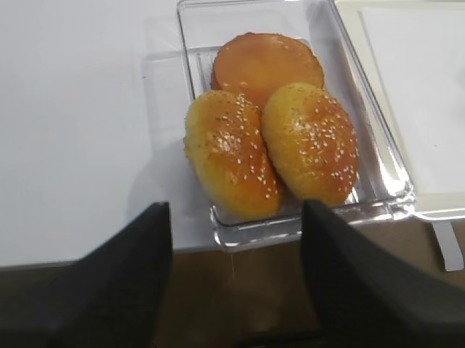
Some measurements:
| sideways offset of the bun at (309, 133) from fingertips | 0.05m right |
